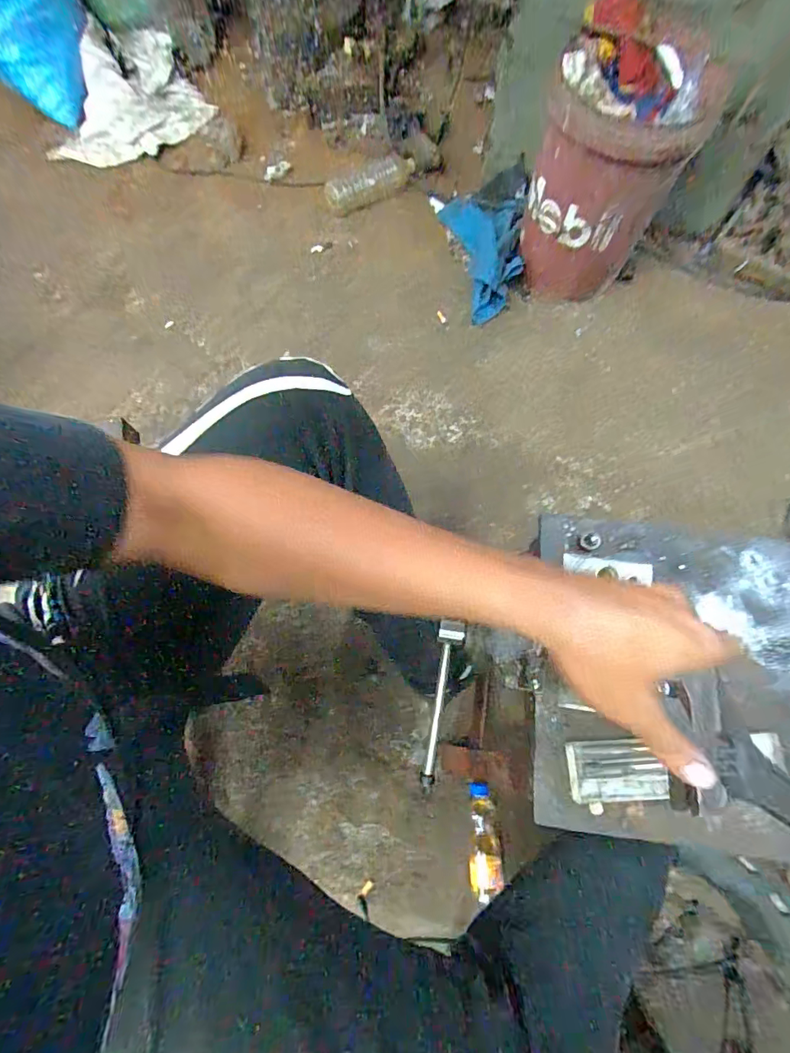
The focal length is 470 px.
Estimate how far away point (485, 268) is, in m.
1.073
